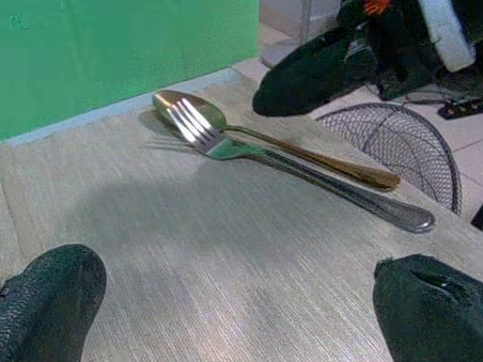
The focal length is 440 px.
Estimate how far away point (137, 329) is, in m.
0.210
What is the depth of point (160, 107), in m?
0.324
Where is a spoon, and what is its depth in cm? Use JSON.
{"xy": [379, 178], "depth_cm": 26.9}
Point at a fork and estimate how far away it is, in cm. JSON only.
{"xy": [208, 141], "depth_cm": 30.4}
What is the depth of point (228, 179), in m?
0.285
